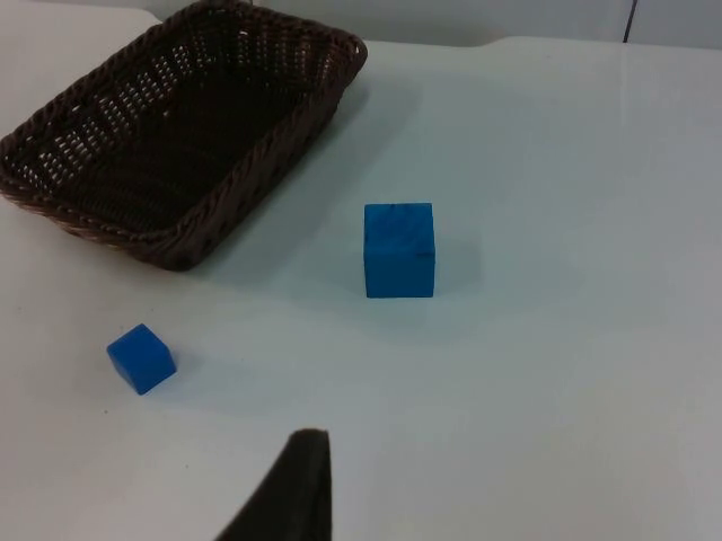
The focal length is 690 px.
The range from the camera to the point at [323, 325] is 49.2cm.
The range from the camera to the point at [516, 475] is 41.2cm.
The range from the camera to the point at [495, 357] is 46.7cm.
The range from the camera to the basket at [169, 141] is 61.9cm.
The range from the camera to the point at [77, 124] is 57.1cm.
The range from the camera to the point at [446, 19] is 73.2cm.
